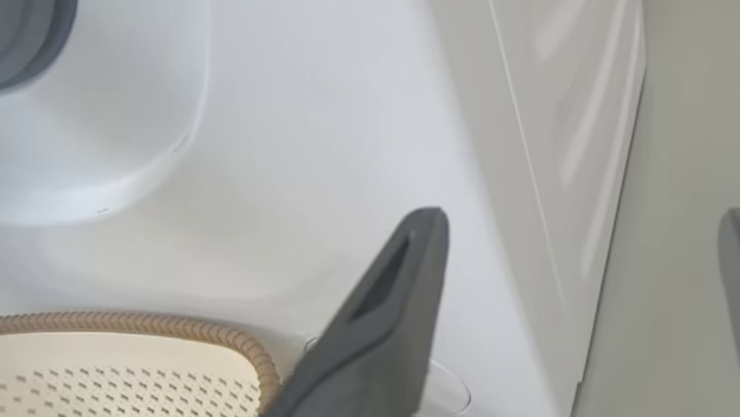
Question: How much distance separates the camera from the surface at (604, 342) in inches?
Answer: 18.9

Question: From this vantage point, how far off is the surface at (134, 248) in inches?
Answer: 16.8

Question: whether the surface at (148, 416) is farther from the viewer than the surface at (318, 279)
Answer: Yes

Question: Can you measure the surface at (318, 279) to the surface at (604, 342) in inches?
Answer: 8.7

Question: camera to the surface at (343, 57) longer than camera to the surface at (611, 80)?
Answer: No

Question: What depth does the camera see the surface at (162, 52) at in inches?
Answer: 12.2

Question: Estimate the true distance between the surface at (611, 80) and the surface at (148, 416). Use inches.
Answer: 15.9

